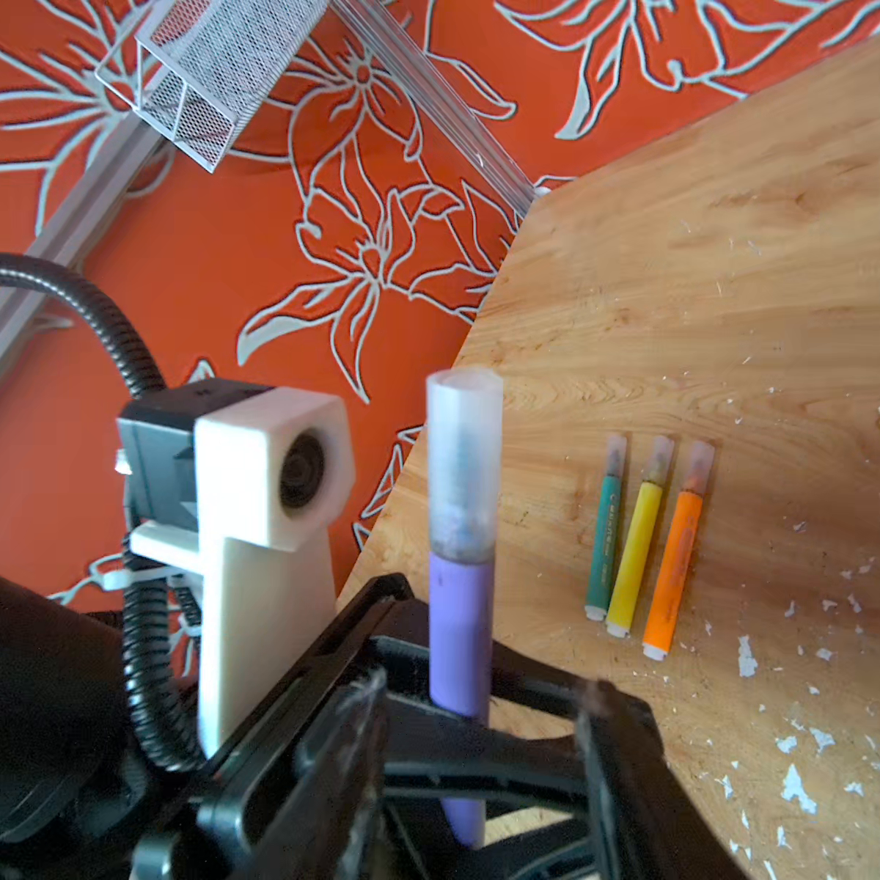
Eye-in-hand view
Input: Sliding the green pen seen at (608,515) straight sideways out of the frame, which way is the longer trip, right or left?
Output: left
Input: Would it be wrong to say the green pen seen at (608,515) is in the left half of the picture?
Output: yes
